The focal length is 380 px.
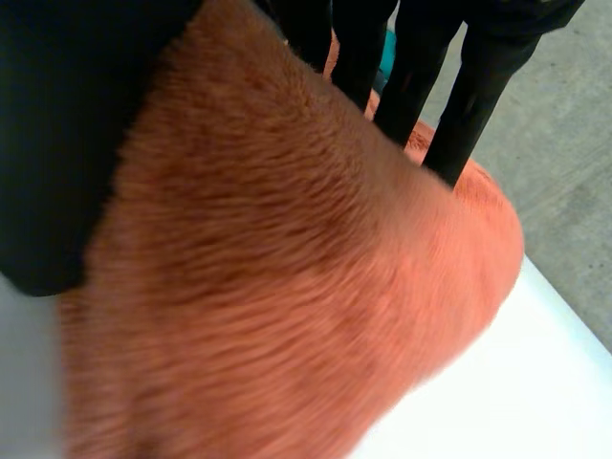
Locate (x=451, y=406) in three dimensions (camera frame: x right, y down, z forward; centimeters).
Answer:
(6.3, 7.7, 15.9)

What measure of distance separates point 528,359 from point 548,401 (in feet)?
0.102

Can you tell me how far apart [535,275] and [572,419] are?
0.309 metres

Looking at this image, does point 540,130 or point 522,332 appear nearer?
point 522,332

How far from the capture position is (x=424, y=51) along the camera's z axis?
11.2 cm

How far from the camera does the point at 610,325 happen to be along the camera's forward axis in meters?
0.505

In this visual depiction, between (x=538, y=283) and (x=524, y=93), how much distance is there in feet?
1.039

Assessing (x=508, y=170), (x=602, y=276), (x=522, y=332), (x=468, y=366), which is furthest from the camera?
(x=508, y=170)

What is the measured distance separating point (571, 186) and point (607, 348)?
227 mm

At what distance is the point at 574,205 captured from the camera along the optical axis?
21.42 inches

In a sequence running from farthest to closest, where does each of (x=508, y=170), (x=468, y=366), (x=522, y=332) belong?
(x=508, y=170) → (x=522, y=332) → (x=468, y=366)

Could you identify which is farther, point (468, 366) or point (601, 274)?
point (601, 274)

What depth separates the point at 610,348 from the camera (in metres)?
0.500

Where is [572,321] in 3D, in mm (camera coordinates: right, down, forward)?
(333, 118, 461)

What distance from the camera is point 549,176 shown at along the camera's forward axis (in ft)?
1.862

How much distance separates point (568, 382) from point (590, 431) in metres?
0.041

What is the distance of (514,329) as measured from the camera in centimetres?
27.7

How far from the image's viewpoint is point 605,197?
1.707 ft

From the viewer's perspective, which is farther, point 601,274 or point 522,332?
point 601,274

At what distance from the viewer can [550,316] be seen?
0.391 meters

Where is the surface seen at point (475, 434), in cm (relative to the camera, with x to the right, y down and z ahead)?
(7.2, 8.7, 15.6)

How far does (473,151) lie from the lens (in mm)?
648

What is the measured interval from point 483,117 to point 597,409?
29.1 centimetres
